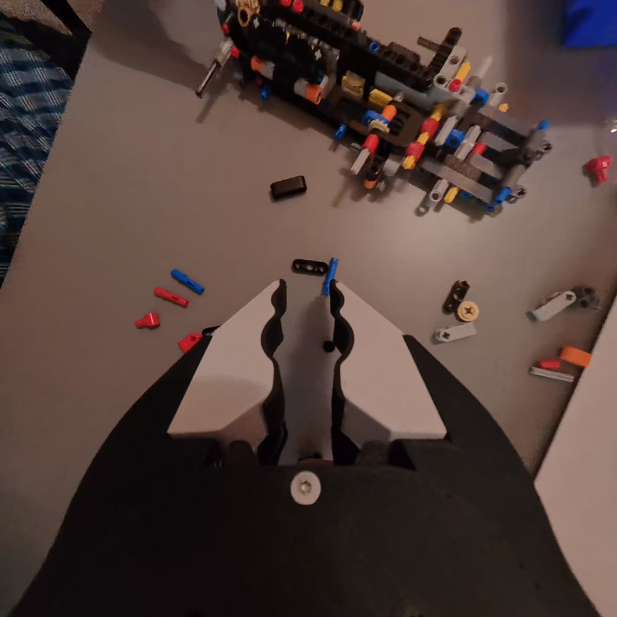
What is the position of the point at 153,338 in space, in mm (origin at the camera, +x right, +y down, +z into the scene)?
(-106, 21, 177)

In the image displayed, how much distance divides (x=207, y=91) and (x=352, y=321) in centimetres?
19.5

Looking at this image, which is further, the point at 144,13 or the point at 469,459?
the point at 144,13

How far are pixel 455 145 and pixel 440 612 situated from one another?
18.7cm

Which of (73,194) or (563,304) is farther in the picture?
(73,194)

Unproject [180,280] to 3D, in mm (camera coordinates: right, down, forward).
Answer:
(-88, -19, 178)

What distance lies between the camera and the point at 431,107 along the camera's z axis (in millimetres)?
150

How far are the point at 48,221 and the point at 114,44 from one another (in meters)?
0.134

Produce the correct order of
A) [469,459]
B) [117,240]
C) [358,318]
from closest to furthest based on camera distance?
[469,459]
[358,318]
[117,240]

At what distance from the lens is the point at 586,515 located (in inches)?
6.16

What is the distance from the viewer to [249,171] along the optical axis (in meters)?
0.177

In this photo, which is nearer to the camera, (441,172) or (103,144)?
(441,172)

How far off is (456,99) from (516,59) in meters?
0.083

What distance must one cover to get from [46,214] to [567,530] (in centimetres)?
39.7

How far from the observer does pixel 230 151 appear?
178mm

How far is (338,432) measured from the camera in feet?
0.553

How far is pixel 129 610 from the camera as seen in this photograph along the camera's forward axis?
37 mm

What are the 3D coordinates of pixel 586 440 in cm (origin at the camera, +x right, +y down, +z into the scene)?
(16.9, 8.0, 15.8)

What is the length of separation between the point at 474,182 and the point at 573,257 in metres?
0.080

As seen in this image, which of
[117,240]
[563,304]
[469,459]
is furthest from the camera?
[117,240]

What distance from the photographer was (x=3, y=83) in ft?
0.709

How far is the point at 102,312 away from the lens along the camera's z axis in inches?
7.07

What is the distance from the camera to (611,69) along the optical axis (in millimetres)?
165
